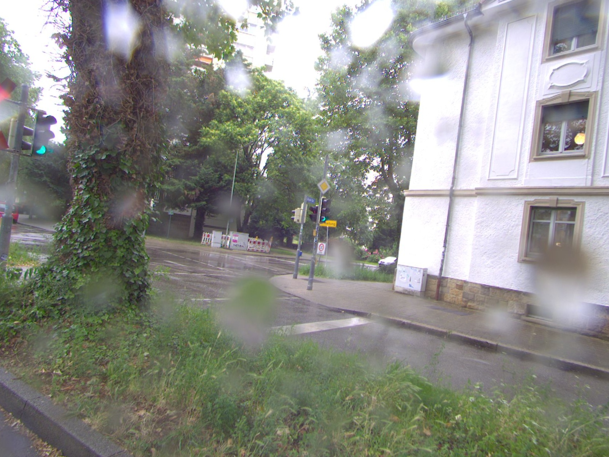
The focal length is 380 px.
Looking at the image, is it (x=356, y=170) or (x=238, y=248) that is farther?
(x=238, y=248)

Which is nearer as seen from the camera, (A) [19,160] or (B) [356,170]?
(A) [19,160]

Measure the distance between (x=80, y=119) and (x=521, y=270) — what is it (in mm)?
34487

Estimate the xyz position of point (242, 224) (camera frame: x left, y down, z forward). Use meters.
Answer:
(7.93, -0.54, 48.64)

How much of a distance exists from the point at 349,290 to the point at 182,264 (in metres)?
7.11

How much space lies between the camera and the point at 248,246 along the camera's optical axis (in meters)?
36.1

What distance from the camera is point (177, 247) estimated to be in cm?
2837

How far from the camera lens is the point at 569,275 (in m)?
10.3

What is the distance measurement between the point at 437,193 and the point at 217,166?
92.9 ft

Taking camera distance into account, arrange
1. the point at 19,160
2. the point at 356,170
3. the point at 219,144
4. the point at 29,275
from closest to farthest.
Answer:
the point at 19,160 < the point at 29,275 < the point at 356,170 < the point at 219,144

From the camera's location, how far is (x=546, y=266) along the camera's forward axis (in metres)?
10.7

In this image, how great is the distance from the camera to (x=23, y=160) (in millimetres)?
7014

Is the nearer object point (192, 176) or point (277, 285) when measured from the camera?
point (277, 285)

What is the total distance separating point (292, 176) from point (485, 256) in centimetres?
2893

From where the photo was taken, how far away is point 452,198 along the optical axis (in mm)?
13304

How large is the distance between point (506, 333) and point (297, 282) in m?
8.17

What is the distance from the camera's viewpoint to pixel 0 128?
22.4 feet

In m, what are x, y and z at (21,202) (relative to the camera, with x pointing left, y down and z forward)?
(5.10, -0.45, 6.95)

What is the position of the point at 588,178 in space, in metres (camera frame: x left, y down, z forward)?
(-7.81, -1.33, 10.15)

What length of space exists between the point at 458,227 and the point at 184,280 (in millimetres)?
9330

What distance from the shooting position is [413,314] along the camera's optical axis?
9.83 m

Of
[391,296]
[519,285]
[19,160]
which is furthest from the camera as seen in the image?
[391,296]

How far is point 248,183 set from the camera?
3552 centimetres
